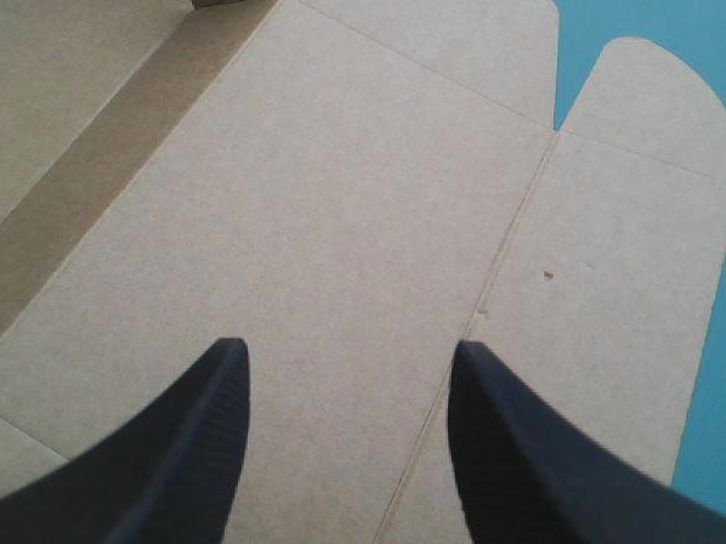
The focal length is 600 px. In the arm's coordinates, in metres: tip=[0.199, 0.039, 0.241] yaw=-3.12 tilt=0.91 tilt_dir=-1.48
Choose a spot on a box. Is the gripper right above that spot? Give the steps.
Box: pixel (319, 204)
Going straight down, the gripper lands at: (373, 494)
Error right in the image: about -0.028 m
Error up in the image: about 0.147 m
Image right, in the arm's axes = (cos(yaw), sin(yaw)) = (cos(-3.12), sin(-3.12)) = (-1.000, -0.022)
Image up, in the arm's axes = (-sin(yaw), cos(yaw)) = (0.022, -1.000)
Move = error right * image right + error up * image up = -0.028 * (-1.000, -0.022) + 0.147 * (0.022, -1.000) = (0.031, -0.146) m
Target = tip + move = (0.199, 0.039) + (0.031, -0.146) = (0.230, -0.107) m
Length of the move = sqrt(0.031^2 + (-0.146)^2) = 0.149 m
Lined up (within 0.02 m)? 0.149 >= 0.02, so no
